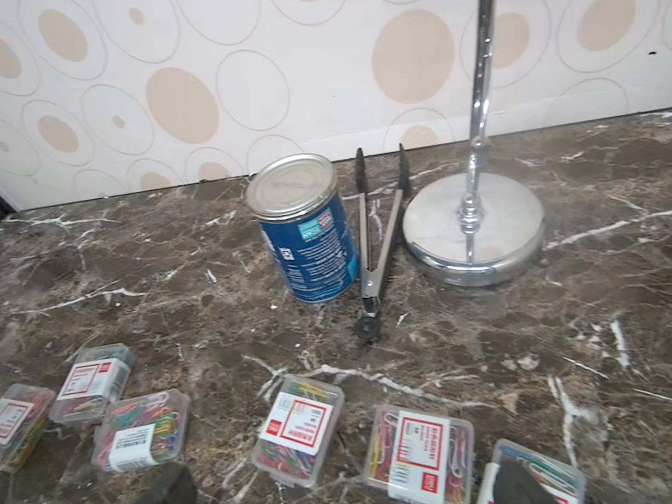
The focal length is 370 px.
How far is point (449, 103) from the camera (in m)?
0.51
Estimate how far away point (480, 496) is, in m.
0.23
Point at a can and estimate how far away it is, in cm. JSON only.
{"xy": [293, 193], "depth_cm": 31.7}
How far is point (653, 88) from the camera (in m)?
0.47
